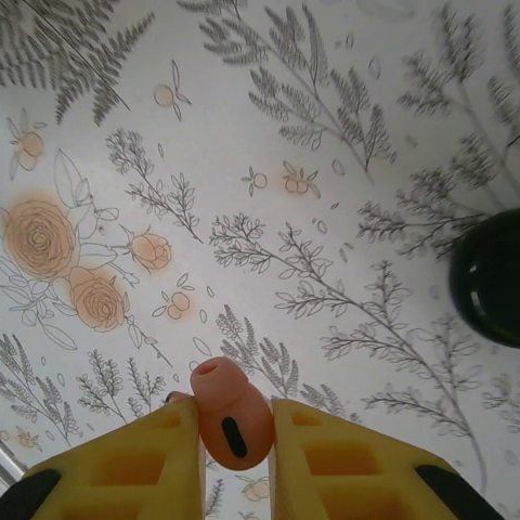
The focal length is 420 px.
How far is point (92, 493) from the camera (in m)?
0.058
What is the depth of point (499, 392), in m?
0.166
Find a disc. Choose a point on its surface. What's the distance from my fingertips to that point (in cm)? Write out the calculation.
Where the fingertips would meet: at (236, 420), depth ~ 9.3 cm
Disc: at (518, 277), depth ~ 13.7 cm
Forward = object depth - fingertip depth = 13.7 - 9.3 = 4.4 cm
Right of the fingertips ~ 9.3 cm
Down from the fingertips ~ -3.0 cm
Distance = sqrt(forward**2 + right**2 + down**2) = sqrt(4.4**2 + 9.3**2 + (-3.0)**2) = 10.7 cm
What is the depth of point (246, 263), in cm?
17.9
